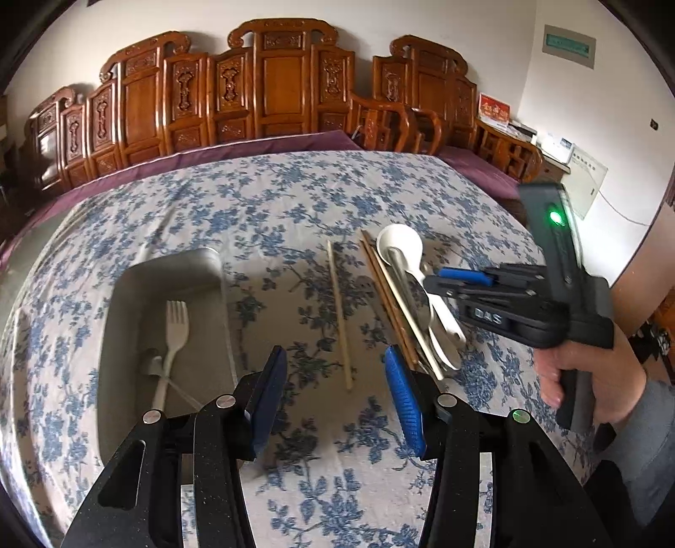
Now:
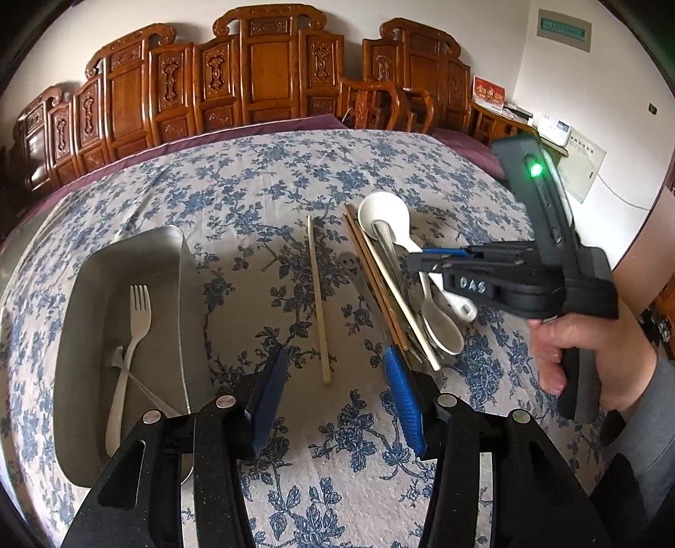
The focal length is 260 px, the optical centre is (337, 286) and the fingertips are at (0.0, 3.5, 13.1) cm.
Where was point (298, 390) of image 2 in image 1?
[325, 395]
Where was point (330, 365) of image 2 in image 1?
[351, 375]
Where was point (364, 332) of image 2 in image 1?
[380, 348]
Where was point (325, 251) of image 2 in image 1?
[344, 274]
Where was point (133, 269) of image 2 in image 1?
[166, 285]
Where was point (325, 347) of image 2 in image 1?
[347, 360]
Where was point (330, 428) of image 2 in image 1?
[352, 427]
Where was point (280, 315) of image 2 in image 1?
[307, 332]
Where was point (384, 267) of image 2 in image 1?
[396, 290]
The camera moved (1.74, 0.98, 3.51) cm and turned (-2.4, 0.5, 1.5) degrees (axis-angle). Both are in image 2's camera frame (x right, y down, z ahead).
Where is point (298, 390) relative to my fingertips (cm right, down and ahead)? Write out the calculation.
Same point in image 1: (325, 395)
Lens distortion: small
Without the rotation = (325, 395) rotated by (2.4, -0.5, -1.5) degrees = (326, 383)
Disparity in x = 326 - 298 = 28 px
Pixels from centre = 326 - 337 = -11 px
Depth = (focal length * move right - pixels from centre * move ahead) / disparity = (260 * 1.74 - (-11) * 3.51) / 28 = (452.4 - (-38.61)) / 28 = 491.01 / 28 = 17.5 cm
Right of the camera ~ -2.8 cm
Down from the camera ~ 7.4 cm
From the fingertips = (right, down, depth) - fingertips = (-2.8, 7.4, 17.5) - (0.0, 3.5, 13.1) = (-2.8, 3.9, 4.4) cm
Would the fingertips close on that exact spot? no
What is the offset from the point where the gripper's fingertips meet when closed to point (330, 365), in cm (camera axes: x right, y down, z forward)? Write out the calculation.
Same point in image 1: (351, 375)
Lens distortion: small
Without the rotation = (351, 375) rotated by (2.4, -0.5, -1.5) degrees = (351, 363)
Disparity in x = 351 - 330 = 21 px
Pixels from centre = 351 - 337 = 14 px
Depth = (focal length * move right - pixels from centre * move ahead) / disparity = (260 * 1.74 - 14 * 3.51) / 21 = (452.4 - 49.14) / 21 = 403.26 / 21 = 19.2 cm
Right of the camera ~ -0.5 cm
Down from the camera ~ 6.0 cm
From the fingertips = (right, down, depth) - fingertips = (-0.5, 6.0, 19.2) - (0.0, 3.5, 13.1) = (-0.5, 2.5, 6.1) cm
Would the fingertips close on that exact spot? no
